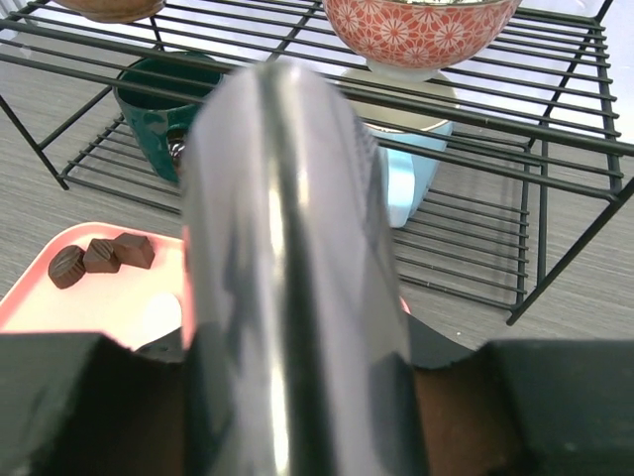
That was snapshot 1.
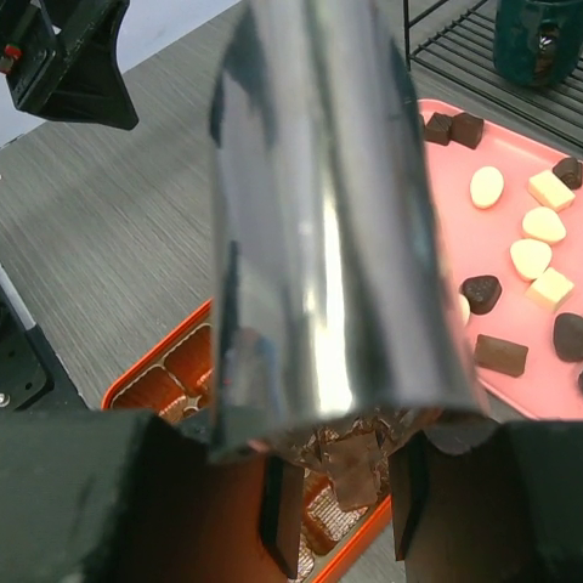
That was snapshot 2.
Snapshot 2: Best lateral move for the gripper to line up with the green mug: right.
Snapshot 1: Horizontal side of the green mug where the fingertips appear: right
